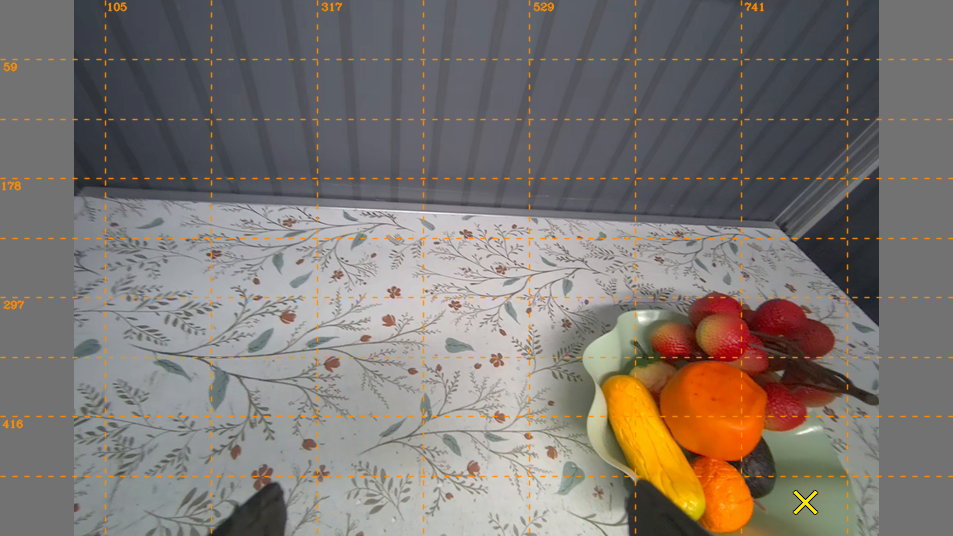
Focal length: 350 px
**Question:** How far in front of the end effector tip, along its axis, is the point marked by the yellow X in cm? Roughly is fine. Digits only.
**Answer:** 12

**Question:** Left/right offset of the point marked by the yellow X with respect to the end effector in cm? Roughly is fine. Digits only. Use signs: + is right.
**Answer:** 29

